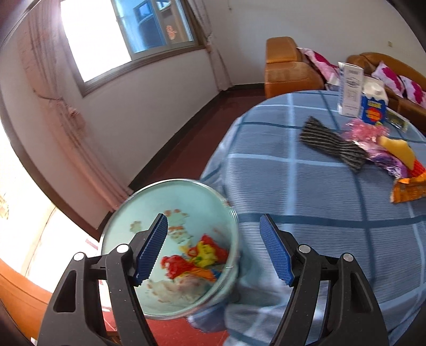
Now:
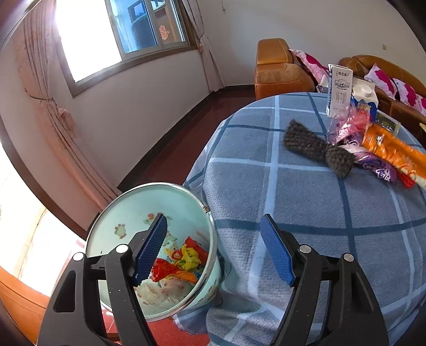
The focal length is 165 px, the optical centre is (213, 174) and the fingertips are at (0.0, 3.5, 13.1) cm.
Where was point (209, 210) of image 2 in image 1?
[232, 204]
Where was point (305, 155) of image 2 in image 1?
[321, 151]
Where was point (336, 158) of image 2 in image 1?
[350, 154]
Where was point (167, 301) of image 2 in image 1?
[181, 299]
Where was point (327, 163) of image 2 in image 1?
[342, 159]
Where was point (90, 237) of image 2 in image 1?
[105, 234]
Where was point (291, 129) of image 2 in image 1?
[308, 125]
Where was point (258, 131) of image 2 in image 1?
[275, 128]
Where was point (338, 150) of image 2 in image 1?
[352, 147]
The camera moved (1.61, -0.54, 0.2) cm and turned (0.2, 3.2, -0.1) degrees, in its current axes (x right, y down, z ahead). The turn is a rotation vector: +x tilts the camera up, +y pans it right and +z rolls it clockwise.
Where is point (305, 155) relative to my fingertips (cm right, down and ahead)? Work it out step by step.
In image 1: (321, 151)
Lens distortion: too large to triangulate
Depth ≈ 22.9 cm
Right of the camera ≈ 14.5 cm
Down from the camera ≈ -3.1 cm
Offset = (right, down, depth) - fingertips = (14.5, -3.1, 22.9) - (0.0, 3.5, 13.1) = (14.5, -6.6, 9.8) cm
Would the fingertips close on that exact spot? no
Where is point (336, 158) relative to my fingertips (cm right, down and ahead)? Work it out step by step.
In image 1: (350, 154)
Lens distortion: too large to triangulate
Depth ≈ 18.5 cm
Right of the camera ≈ 17.5 cm
Down from the camera ≈ -2.3 cm
Offset = (right, down, depth) - fingertips = (17.5, -2.3, 18.5) - (0.0, 3.5, 13.1) = (17.5, -5.8, 5.4) cm
Would the fingertips close on that exact spot? no
